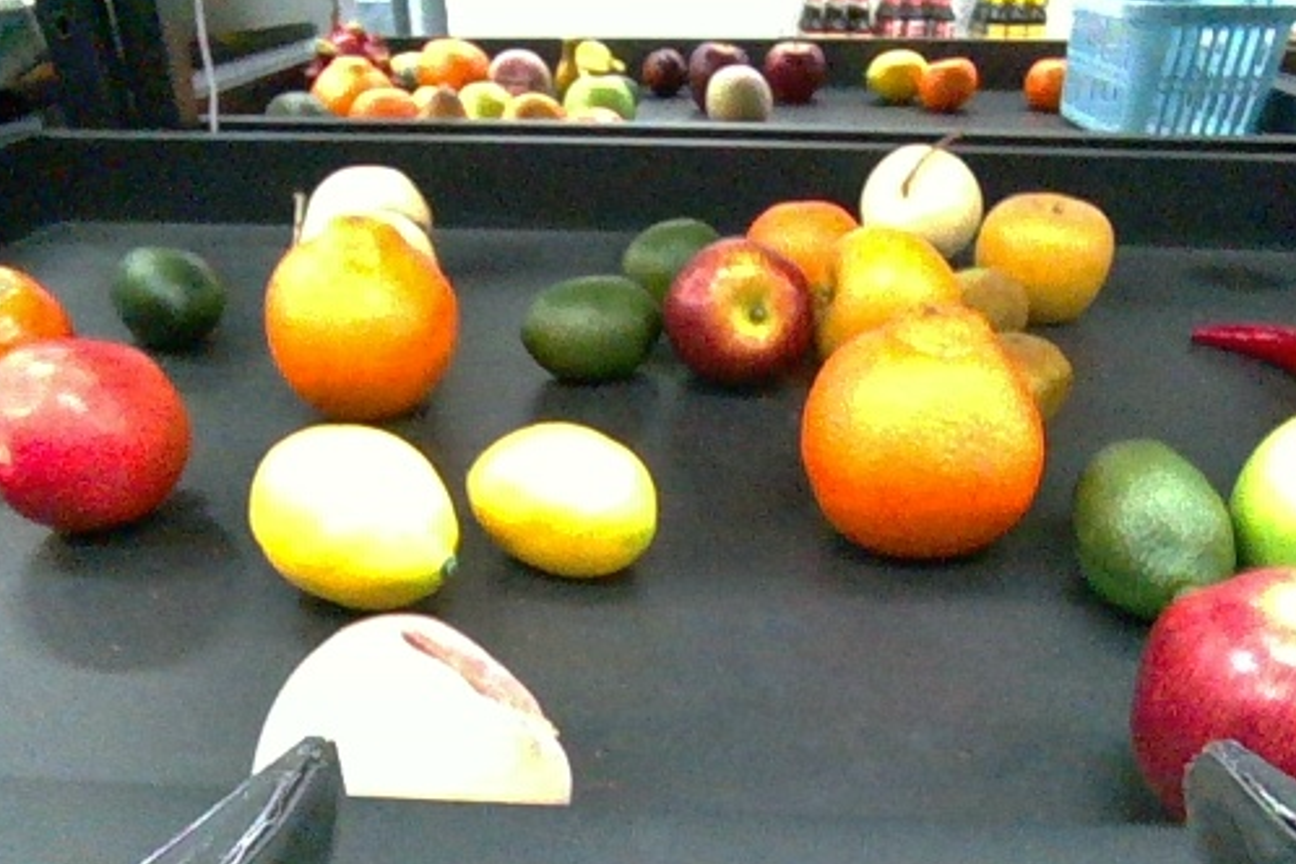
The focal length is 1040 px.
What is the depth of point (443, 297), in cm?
54.7
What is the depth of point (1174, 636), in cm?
29.1
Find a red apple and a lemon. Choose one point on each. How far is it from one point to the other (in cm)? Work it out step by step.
Red apple: at (81, 430), depth ≈ 41.9 cm
Lemon: at (355, 511), depth ≈ 37.9 cm
Offset in the image plane ≈ 12.9 cm
Depth offset = 41.9 - 37.9 = 4.0 cm
Straight-line distance = √(offset in the image plane² + depth offset²) = √(12.9² + 4.0²) = 13.5 cm
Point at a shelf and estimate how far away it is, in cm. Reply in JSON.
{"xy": [878, 690], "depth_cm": 36.8}
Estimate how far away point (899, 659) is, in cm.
38.4
